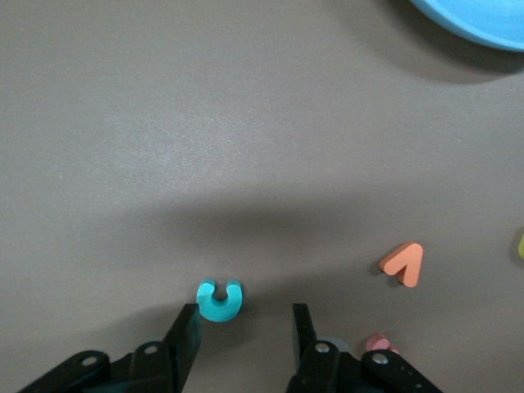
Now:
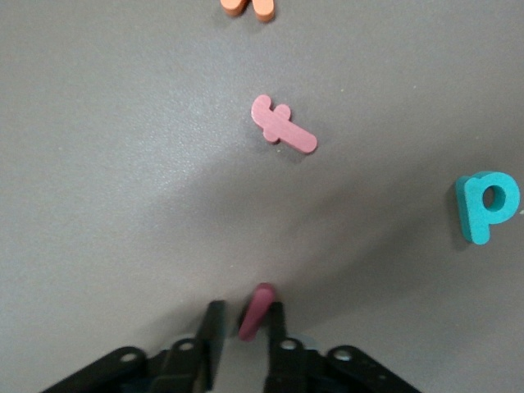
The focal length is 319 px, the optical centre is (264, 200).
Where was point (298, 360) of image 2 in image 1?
on the gripper
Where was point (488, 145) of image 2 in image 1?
out of view
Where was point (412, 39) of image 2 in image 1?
[489, 331]
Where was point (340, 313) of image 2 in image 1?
out of view
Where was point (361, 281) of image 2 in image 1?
out of view
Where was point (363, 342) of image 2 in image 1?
out of view
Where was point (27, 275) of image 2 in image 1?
out of view
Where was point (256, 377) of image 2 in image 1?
out of view
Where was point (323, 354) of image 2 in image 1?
on the gripper
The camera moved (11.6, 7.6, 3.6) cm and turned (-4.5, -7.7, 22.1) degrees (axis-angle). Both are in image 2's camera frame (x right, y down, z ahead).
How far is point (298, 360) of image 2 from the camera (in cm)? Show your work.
In image 1: it moves with the camera, so can't triangulate
Depth by eye ≈ 10.8 cm
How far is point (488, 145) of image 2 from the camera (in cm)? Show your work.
In image 1: out of view, so can't triangulate
Depth by eye ≈ 14.7 cm
